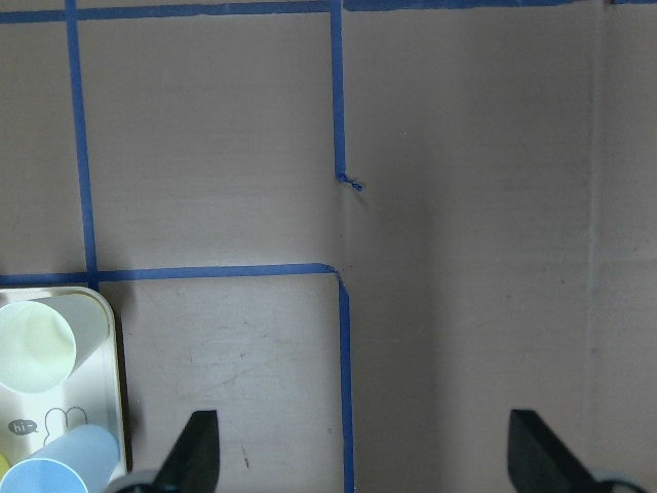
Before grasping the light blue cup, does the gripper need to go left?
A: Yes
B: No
A
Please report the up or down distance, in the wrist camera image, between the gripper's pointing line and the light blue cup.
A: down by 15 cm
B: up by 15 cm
A
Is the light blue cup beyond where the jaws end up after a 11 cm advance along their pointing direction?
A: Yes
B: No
A
